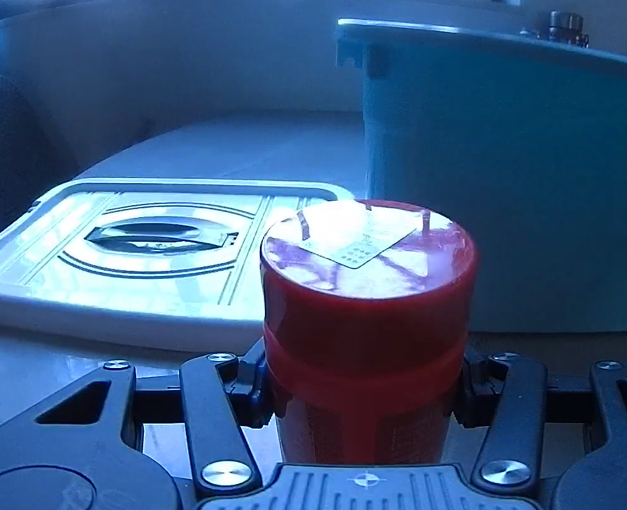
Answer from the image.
How far away from the viewer does the spot at pixel [398, 284] sit? Report lengths in m. Round it. 0.09
Going by depth from the camera, is the spot at pixel [176, 188] the nearer one relative to the spot at pixel [171, 307]? Yes or no? no
Give the range difference of the spot at pixel [105, 284] relative to the spot at pixel [409, 252]. Report lengths in m. Round it. 0.20
For this image, determine the depth of the spot at pixel [176, 5]. Report lengths in m. Round it. 0.80
Next, the distance between the spot at pixel [171, 307] and the spot at pixel [105, 284]. Report lengths in m. Round it. 0.06
Work out how far the spot at pixel [603, 121] is from the camera's viewpoint. Report lengths in m. Round it. 0.19
How far is it from the spot at pixel [176, 5] over to the spot at pixel [603, 121]? Report lengths in m. Round it. 0.85
What's the distance between the spot at pixel [398, 284] and the spot at pixel [176, 188]? Report lengths in m. Round it. 0.40
